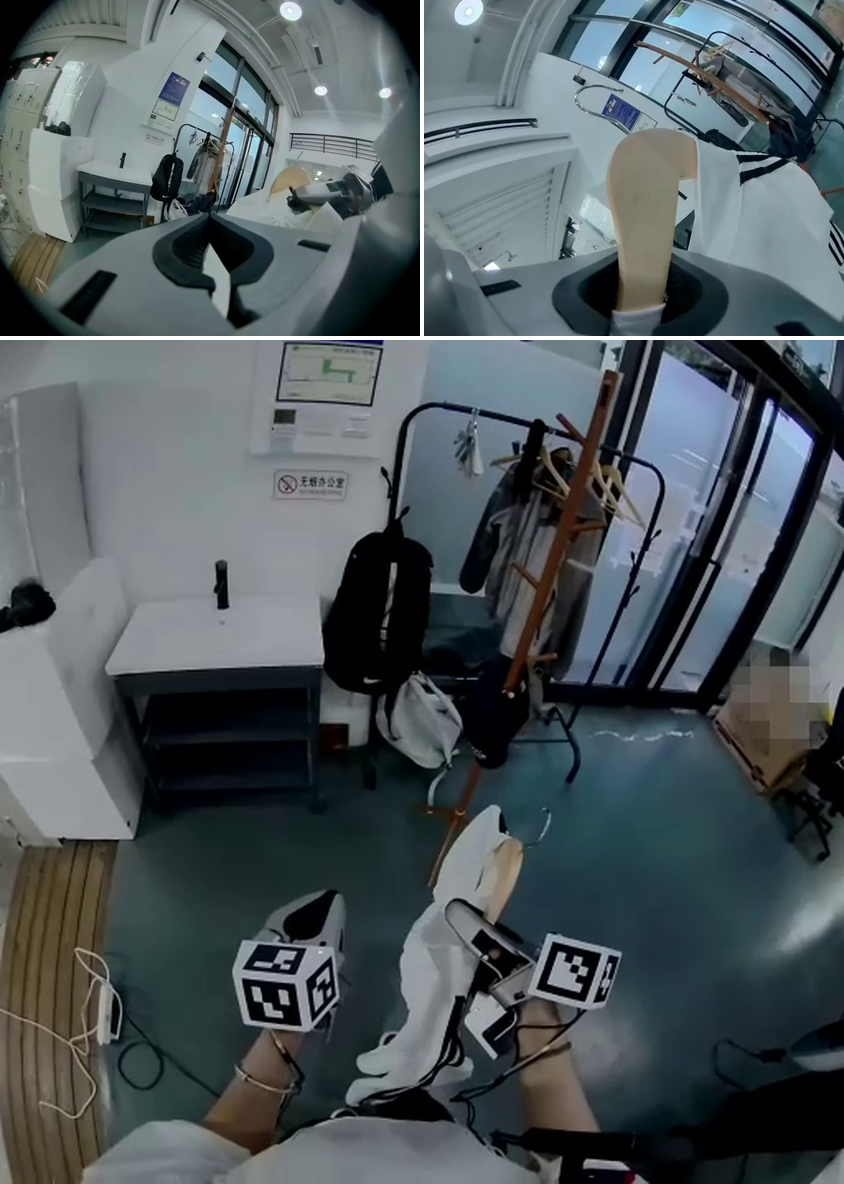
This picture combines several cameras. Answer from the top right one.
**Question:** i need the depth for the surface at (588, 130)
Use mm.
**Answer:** ~2063 millimetres

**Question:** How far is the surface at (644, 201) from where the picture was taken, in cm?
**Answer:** ~8 centimetres

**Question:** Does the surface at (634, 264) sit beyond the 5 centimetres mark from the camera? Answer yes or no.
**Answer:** Yes

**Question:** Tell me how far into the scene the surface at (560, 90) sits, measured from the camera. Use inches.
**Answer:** ~91 inches

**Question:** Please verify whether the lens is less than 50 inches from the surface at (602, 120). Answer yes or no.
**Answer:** No

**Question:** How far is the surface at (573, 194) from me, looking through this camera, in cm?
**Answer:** ~263 centimetres

